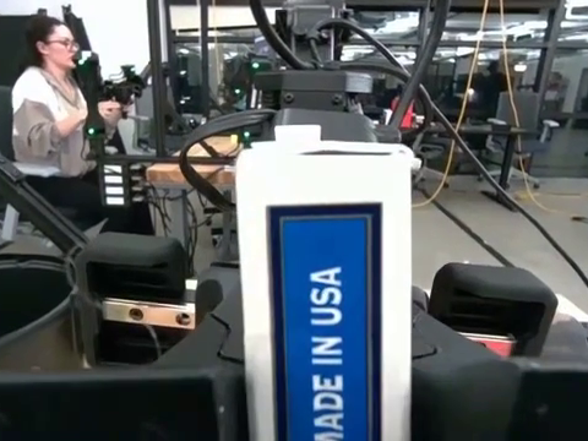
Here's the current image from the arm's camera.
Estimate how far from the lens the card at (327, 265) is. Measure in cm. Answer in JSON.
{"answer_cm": 5.8}
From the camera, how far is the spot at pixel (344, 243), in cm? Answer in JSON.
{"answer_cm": 5.7}
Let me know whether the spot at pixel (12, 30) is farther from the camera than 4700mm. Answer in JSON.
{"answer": false}
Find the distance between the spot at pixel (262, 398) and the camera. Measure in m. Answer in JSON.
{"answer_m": 0.059}
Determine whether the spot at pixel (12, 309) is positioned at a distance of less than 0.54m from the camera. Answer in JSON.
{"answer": true}
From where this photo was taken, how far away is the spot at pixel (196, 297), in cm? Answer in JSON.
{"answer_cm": 15.3}
